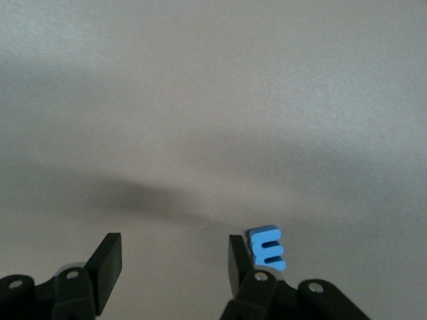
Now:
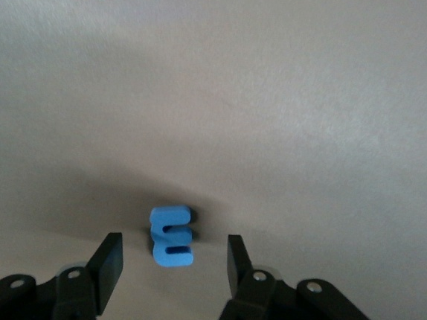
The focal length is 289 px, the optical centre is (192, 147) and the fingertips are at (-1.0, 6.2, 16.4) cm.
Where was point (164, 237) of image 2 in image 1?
[263, 251]
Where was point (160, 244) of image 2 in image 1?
[260, 256]
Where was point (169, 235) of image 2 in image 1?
[266, 249]
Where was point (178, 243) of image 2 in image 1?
[274, 254]
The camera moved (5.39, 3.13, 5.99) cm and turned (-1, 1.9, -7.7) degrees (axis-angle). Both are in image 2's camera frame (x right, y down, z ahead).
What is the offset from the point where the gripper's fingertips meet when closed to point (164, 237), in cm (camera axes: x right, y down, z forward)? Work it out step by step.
In image 1: (263, 251)
Lens distortion: small
Without the rotation = (263, 251) rotated by (1, -1.9, 7.7) degrees = (239, 252)
Parallax in x = 239 - 164 = 75 px
Pixels from centre = 239 - 192 = 47 px
Depth = (focal length * move right - pixels from centre * move ahead) / parallax = (289 * 5.39 - 47 * 5.99) / 75 = (1557.71 - 281.53) / 75 = 1276.18 / 75 = 17.0 cm
Right of the camera = (x - centre x) * depth / focal length = (164 - 192) * 17.0 / 289 = -1.6 cm
Down from the camera = (y - centre y) * depth / focal length = (237 - 147) * 17.0 / 289 = 5.3 cm
From the fingertips = (right, down, depth) - fingertips = (-1.6, 5.3, 17.0) - (-1.0, 6.2, 16.4) = (-0.6, -0.9, 0.6) cm
Between the fingers? maybe
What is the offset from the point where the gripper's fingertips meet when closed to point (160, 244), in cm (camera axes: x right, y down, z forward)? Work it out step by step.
In image 1: (260, 256)
Lens distortion: small
Without the rotation = (260, 256) rotated by (1, -1.9, 7.7) degrees = (235, 257)
Parallax in x = 235 - 160 = 75 px
Pixels from centre = 235 - 192 = 43 px
Depth = (focal length * move right - pixels from centre * move ahead) / parallax = (289 * 5.39 - 43 * 5.99) / 75 = (1557.71 - 257.57) / 75 = 1300.14 / 75 = 17.3 cm
Right of the camera = (x - centre x) * depth / focal length = (160 - 192) * 17.3 / 289 = -1.9 cm
Down from the camera = (y - centre y) * depth / focal length = (244 - 147) * 17.3 / 289 = 5.8 cm
From the fingertips = (right, down, depth) - fingertips = (-1.9, 5.8, 17.3) - (-1.0, 6.2, 16.4) = (-0.9, -0.4, 0.9) cm
Between the fingers? maybe
